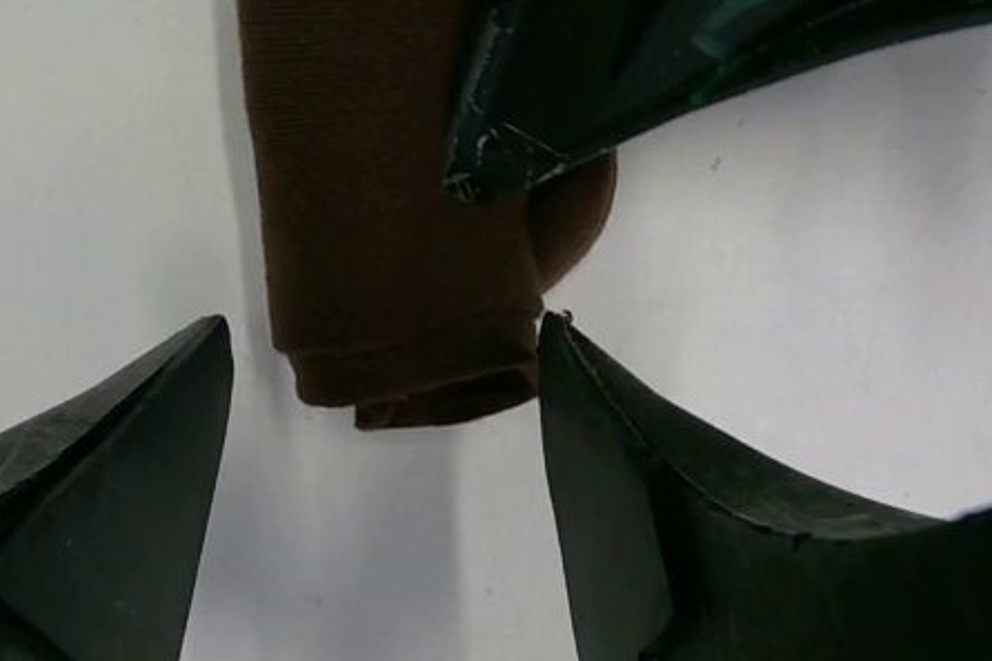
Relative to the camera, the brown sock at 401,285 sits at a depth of 15.5cm.
